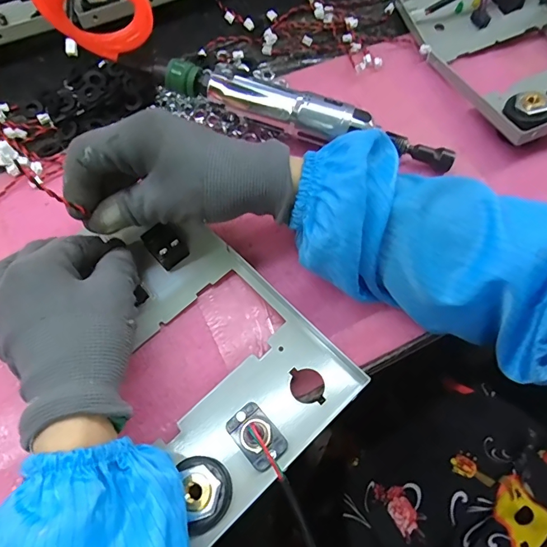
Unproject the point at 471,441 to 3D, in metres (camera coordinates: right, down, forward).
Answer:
(0.211, 0.178, 0.445)

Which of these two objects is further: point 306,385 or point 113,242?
point 113,242

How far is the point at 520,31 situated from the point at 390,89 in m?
0.16

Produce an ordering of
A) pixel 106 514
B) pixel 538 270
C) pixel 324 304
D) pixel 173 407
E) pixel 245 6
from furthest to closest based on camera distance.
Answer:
pixel 245 6, pixel 324 304, pixel 173 407, pixel 538 270, pixel 106 514

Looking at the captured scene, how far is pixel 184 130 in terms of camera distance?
244 millimetres

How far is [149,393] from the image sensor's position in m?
0.29

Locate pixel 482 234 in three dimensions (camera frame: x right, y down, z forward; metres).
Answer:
(0.130, -0.024, 0.261)

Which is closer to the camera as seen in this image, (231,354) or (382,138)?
(382,138)

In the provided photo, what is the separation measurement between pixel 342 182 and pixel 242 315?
0.13 m

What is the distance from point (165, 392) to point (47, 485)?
0.332 ft

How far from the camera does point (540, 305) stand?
27.0 centimetres

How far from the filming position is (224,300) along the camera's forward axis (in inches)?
12.51

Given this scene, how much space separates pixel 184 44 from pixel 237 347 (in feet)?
1.07

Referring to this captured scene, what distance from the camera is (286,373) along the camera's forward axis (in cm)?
27.9

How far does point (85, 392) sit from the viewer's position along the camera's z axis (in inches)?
8.18

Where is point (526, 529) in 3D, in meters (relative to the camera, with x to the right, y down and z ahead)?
(0.240, 0.243, 0.398)

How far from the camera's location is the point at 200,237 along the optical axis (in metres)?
0.32

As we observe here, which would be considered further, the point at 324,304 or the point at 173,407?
the point at 324,304

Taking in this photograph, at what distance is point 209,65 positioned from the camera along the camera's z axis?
16.46 inches

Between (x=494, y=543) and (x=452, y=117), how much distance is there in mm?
403

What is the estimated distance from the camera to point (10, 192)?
0.35 meters

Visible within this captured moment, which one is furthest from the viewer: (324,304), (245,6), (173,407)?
(245,6)
